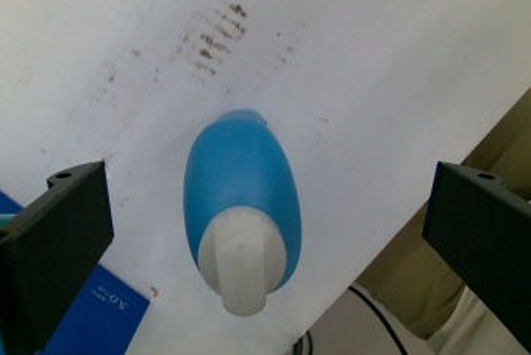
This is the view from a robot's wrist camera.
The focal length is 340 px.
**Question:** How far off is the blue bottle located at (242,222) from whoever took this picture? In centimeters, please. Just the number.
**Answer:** 12.2

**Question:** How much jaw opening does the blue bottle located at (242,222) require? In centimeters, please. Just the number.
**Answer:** 4.9

